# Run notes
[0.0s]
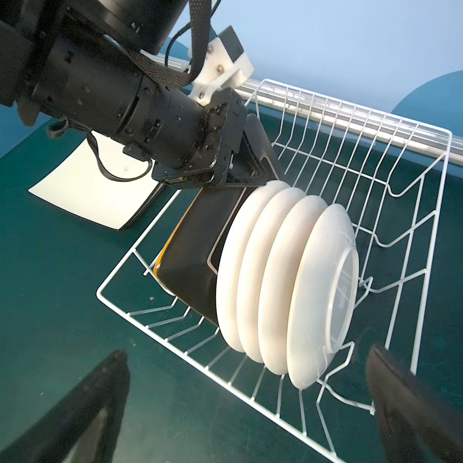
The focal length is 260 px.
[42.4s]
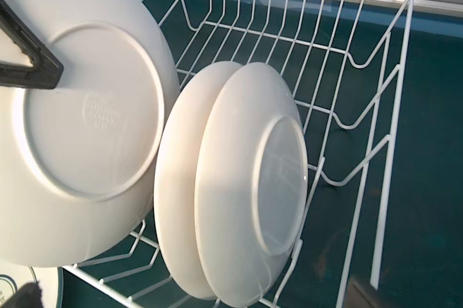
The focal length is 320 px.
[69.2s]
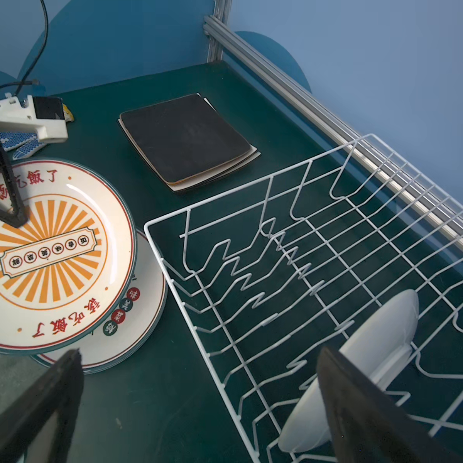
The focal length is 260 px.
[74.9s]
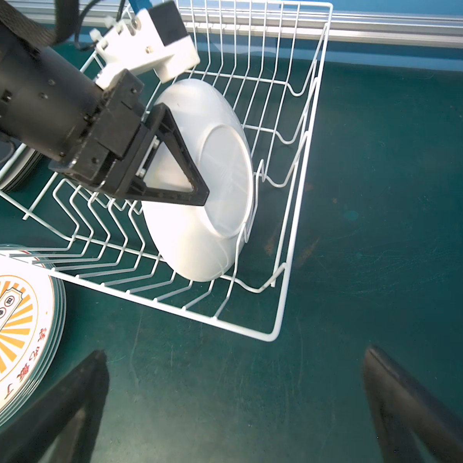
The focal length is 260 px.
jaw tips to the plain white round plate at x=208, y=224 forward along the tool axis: 14.8cm
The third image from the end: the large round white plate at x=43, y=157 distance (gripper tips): 12.3cm
